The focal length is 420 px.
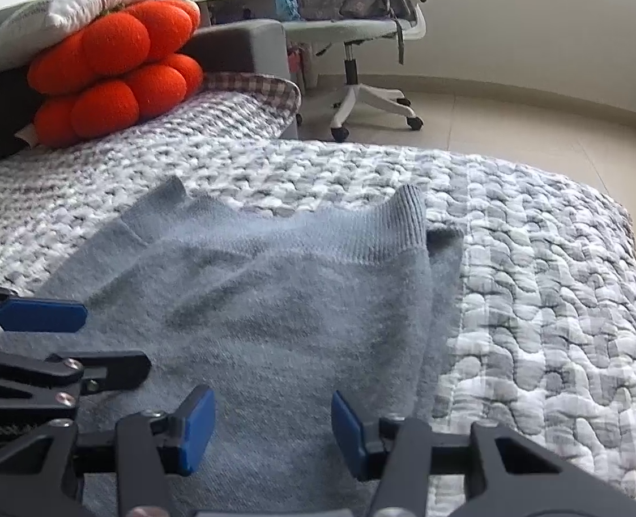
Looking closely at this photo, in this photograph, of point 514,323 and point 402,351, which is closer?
point 402,351

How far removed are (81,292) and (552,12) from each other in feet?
7.863

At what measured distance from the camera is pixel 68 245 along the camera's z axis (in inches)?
13.20

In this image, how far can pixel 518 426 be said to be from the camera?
168 mm

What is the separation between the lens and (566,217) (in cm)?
31.3

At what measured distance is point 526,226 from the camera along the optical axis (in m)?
0.299

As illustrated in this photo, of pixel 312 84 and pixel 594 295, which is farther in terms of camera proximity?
pixel 312 84

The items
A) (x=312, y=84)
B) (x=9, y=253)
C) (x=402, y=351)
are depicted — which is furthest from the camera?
(x=312, y=84)

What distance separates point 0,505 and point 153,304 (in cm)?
19.4

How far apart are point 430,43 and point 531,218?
6.987ft

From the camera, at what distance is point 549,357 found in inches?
7.74

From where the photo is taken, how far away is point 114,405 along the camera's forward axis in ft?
0.560

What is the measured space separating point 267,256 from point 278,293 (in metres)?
0.035

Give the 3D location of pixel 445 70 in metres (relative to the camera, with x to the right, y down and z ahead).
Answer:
(0.724, -1.039, 2.094)

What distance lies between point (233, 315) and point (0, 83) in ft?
3.071

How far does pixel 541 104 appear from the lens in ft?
6.470

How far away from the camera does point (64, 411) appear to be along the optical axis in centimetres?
11.0

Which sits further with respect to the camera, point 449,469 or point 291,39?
point 291,39

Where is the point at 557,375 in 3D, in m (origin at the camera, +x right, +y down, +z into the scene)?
(0.126, 0.057, 0.187)

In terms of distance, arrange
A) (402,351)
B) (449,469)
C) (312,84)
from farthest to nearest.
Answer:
(312,84) > (402,351) > (449,469)

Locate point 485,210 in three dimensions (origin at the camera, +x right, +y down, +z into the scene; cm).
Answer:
(13.4, -4.0, 31.8)

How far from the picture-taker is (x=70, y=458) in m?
0.064

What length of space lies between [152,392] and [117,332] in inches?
2.23
